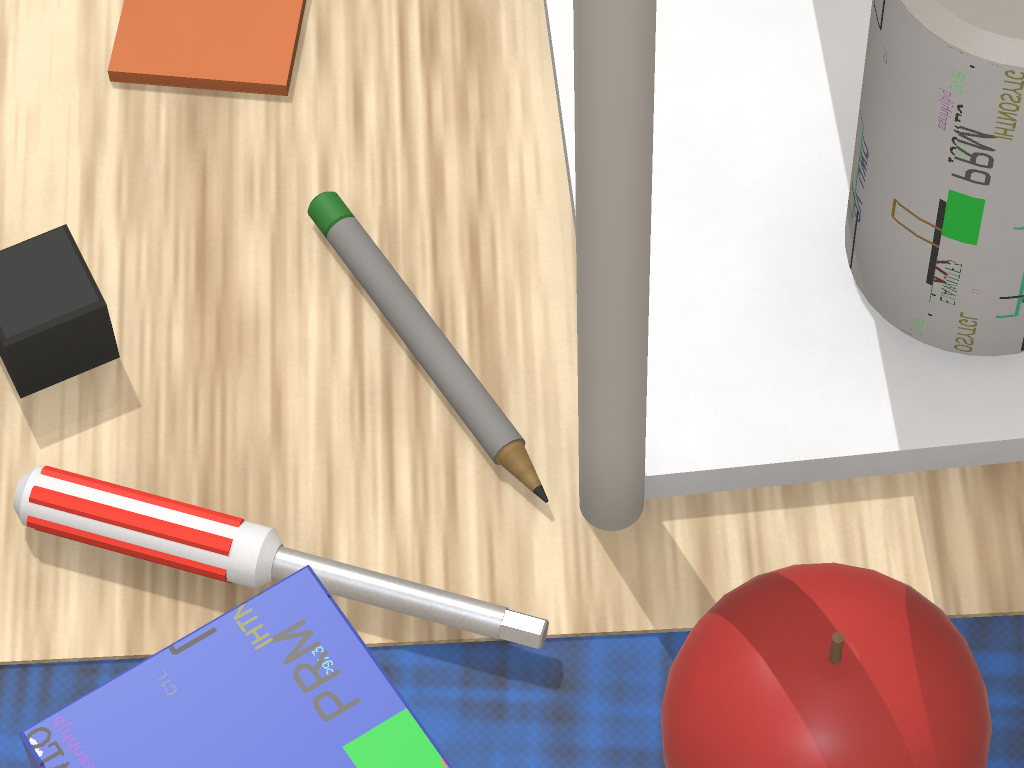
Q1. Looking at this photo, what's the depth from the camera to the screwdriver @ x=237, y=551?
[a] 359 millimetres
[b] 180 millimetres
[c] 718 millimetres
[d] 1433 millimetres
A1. [c] 718 millimetres

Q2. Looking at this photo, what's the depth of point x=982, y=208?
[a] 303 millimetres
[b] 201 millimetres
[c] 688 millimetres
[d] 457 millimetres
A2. [c] 688 millimetres

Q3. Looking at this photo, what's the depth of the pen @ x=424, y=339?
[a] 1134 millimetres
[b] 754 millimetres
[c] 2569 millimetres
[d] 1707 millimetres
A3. [b] 754 millimetres

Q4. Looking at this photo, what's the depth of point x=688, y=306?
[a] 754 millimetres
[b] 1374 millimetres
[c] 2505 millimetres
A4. [a] 754 millimetres

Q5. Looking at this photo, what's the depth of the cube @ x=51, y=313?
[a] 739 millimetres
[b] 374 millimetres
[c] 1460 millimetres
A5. [a] 739 millimetres

